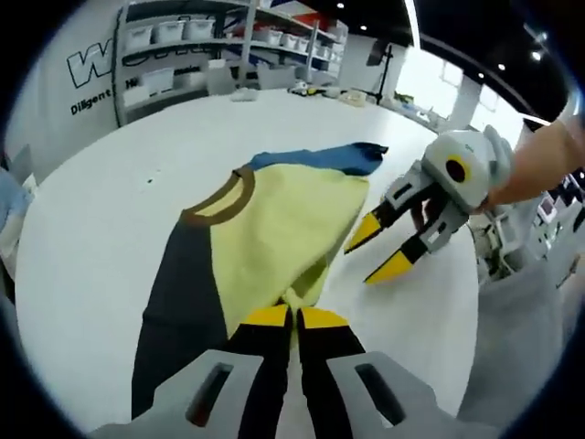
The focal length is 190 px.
[request] Check which of the surface at (395, 93) and the surface at (231, 294) is farther from the camera. Reply in plain English.
[reply] Given the surface at (395, 93) and the surface at (231, 294), the farther one from the lens is the surface at (395, 93).
[request] Check which of the surface at (358, 163) and the surface at (313, 60) is farther from the camera. Reply in plain English.
[reply] Given the surface at (358, 163) and the surface at (313, 60), the farther one from the lens is the surface at (313, 60).
[request] Check which of the surface at (156, 108) and the surface at (439, 226) is farther from the camera. Reply in plain English.
[reply] Given the surface at (156, 108) and the surface at (439, 226), the farther one from the lens is the surface at (156, 108).
[request] How far is it from the surface at (439, 226) over to the surface at (313, 60) (centimetres)? Reply in plain English.
[reply] In the real scene, the surface at (439, 226) and the surface at (313, 60) are separated by 486.1 cm, point to point.
